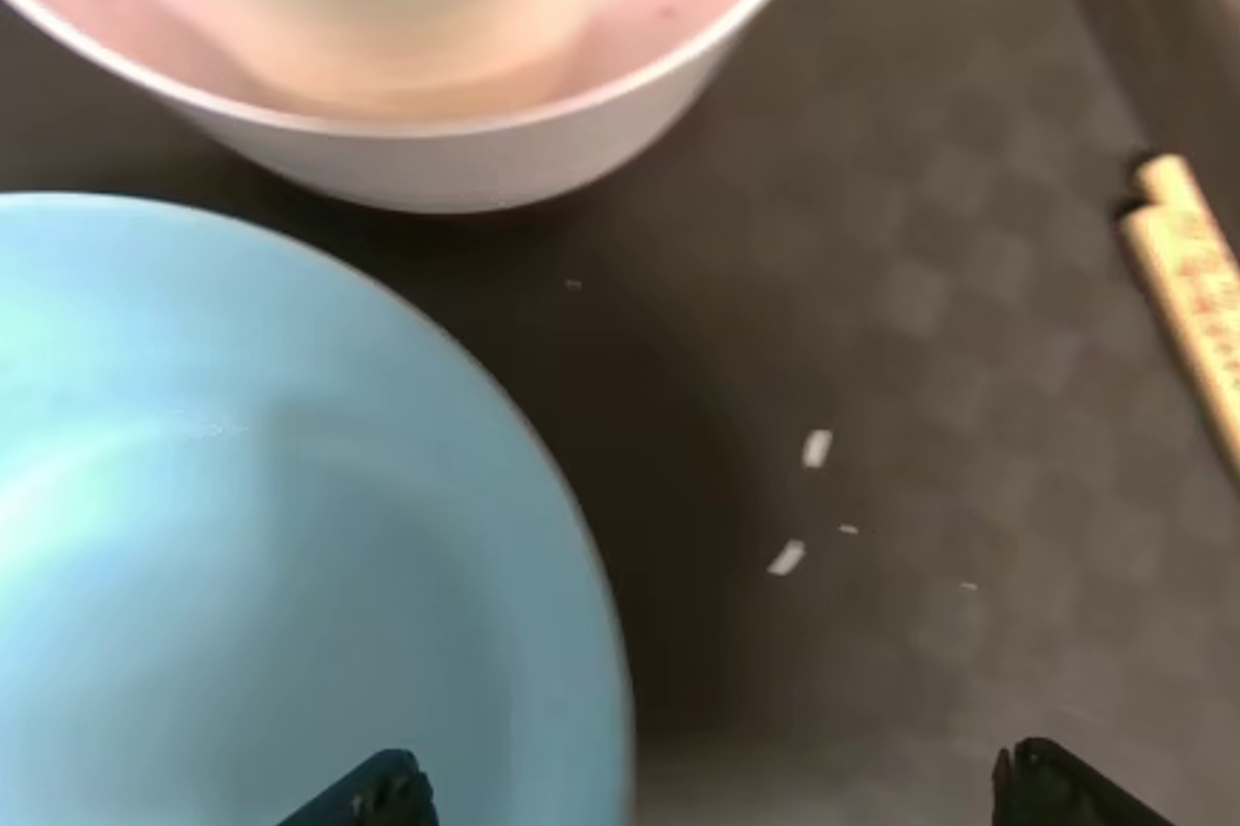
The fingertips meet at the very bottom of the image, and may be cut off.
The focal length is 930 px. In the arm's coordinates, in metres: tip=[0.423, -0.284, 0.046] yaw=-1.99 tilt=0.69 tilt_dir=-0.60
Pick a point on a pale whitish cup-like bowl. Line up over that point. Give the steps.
Pale whitish cup-like bowl: at (500, 160)
Going straight down, the gripper lands at: (646, 757)
Offset right in the image ~ -0.024 m
Offset up in the image ~ 0.078 m
Image right, in the arm's axes = (cos(yaw), sin(yaw)) = (cos(-1.99), sin(-1.99)) = (-0.407, -0.913)
Image up, in the arm's axes = (-sin(yaw), cos(yaw)) = (0.913, -0.407)
Move = offset right * image right + offset up * image up = -0.024 * (-0.407, -0.913) + 0.078 * (0.913, -0.407) = (0.081, -0.010) m
Target = tip + move = (0.423, -0.284) + (0.081, -0.010) = (0.504, -0.294) m
Length of the move = sqrt(0.081**2 + (-0.010)**2) = 0.082 m
Lined up already (within 0.02 m)? 0.082 >= 0.02, so no
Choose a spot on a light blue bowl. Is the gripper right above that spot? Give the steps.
Light blue bowl: at (189, 565)
Going straight down, the gripper lands at: (646, 757)
Offset right in the image ~ -0.068 m
Offset up in the image ~ 0.027 m
Image right, in the arm's axes = (cos(yaw), sin(yaw)) = (cos(-1.99), sin(-1.99)) = (-0.407, -0.913)
Image up, in the arm's axes = (-sin(yaw), cos(yaw)) = (0.913, -0.407)
Move = offset right * image right + offset up * image up = -0.068 * (-0.407, -0.913) + 0.027 * (0.913, -0.407) = (0.052, 0.051) m
Target = tip + move = (0.423, -0.284) + (0.052, 0.051) = (0.475, -0.233) m
Length of the move = sqrt(0.052**2 + 0.051**2) = 0.073 m
Lined up (within 0.02 m)? 0.073 >= 0.02, so no
